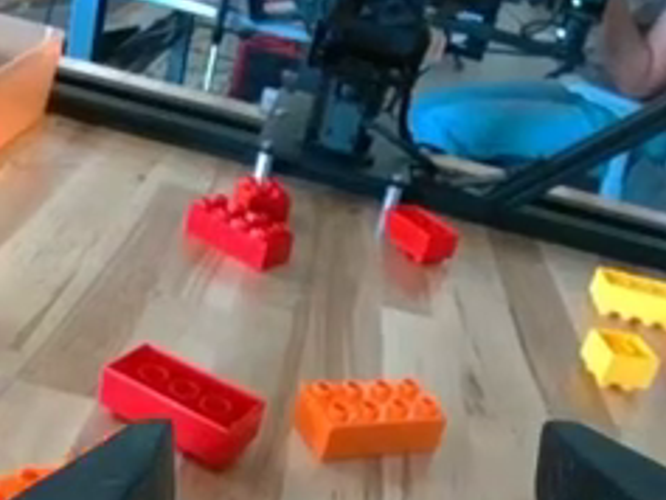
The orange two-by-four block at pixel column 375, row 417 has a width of 35 mm.
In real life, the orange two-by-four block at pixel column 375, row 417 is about 70 mm long.
